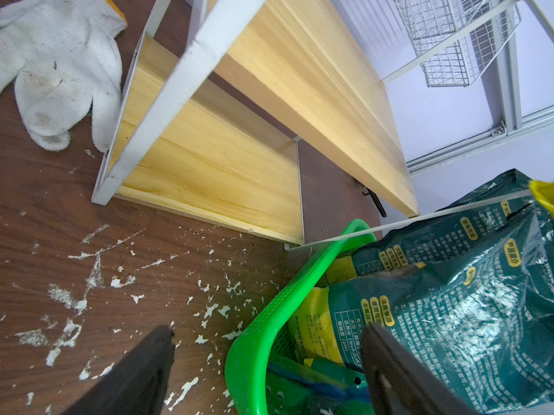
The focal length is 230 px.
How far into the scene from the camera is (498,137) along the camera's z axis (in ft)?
2.325

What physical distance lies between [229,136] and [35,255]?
0.785 ft

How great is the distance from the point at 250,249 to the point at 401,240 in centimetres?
21.2

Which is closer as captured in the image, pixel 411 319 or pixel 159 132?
pixel 159 132

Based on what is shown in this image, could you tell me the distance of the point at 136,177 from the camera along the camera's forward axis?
219mm

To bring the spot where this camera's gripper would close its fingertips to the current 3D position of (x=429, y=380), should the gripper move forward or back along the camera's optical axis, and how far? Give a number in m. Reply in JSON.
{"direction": "back", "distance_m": 0.029}

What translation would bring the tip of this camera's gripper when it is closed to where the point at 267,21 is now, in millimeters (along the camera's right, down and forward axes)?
(0, -148, 35)

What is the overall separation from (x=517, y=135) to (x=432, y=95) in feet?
0.952

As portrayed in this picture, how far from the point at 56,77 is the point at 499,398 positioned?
514 mm

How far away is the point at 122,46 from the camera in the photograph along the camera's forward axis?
27.8 cm

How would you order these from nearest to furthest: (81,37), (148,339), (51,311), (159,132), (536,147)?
(148,339)
(159,132)
(51,311)
(81,37)
(536,147)

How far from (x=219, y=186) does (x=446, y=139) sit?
791 millimetres

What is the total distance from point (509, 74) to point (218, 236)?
0.704 metres

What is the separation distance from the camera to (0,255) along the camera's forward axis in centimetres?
16.3

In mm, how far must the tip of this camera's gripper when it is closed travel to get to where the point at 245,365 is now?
139

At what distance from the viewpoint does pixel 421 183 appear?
0.838 m

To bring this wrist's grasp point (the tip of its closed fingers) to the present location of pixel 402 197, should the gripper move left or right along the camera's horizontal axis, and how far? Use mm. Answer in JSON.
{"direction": "right", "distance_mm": 133}

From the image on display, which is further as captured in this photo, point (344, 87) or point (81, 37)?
point (81, 37)

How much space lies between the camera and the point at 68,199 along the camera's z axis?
0.202 metres

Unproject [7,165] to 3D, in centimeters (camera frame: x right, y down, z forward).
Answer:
(-22.1, -3.2, 17.7)

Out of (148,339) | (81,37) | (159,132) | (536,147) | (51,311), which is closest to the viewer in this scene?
(148,339)

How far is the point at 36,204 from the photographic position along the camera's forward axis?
18.4 centimetres

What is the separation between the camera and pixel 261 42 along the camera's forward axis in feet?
0.392

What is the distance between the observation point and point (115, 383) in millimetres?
60

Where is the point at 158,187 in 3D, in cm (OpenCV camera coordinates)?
(-12.2, -2.0, 23.3)

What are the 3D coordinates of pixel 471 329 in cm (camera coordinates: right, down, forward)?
(18.8, 11.1, 23.9)

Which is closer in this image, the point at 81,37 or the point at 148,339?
the point at 148,339
